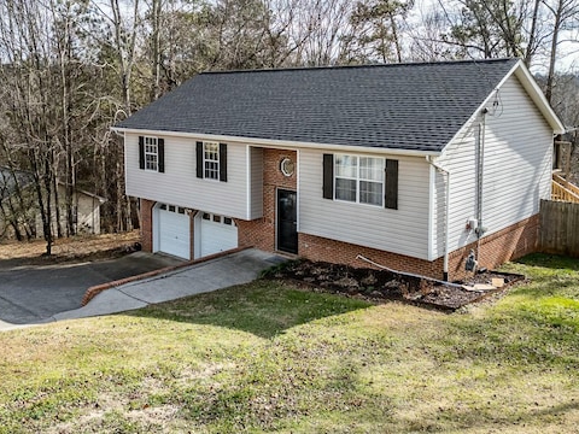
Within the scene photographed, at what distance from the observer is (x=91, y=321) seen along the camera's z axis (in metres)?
13.1

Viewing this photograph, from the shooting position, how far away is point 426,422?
8026 mm

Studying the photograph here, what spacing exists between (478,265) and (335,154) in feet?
15.7

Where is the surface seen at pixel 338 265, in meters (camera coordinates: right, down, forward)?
(1.31, 1.31, 16.28)

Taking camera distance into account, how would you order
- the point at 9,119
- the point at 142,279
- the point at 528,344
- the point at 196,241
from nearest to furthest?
the point at 528,344
the point at 142,279
the point at 196,241
the point at 9,119

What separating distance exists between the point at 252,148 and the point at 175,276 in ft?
14.2

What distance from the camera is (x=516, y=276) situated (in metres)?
15.8

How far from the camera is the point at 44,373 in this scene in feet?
31.3

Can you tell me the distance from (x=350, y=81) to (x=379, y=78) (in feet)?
3.30

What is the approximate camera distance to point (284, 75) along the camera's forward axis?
21.0 m

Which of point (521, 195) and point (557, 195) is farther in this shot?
point (557, 195)

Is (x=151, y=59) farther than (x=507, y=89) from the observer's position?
Yes

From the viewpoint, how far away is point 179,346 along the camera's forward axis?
1092 centimetres

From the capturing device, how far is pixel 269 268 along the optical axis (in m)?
16.9

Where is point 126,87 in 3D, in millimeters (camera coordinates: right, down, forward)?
(-7281, -5775, 26760)

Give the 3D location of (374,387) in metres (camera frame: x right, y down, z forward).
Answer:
(1.29, 2.59, 9.21)

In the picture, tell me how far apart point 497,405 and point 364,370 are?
84.2 inches

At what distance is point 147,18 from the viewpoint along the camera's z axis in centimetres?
2845

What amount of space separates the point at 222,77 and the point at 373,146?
10779mm

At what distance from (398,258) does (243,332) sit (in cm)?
498

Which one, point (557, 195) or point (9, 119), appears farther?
point (9, 119)

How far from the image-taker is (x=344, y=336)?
11.5m

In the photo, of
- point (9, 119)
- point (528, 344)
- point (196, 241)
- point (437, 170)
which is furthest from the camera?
point (9, 119)
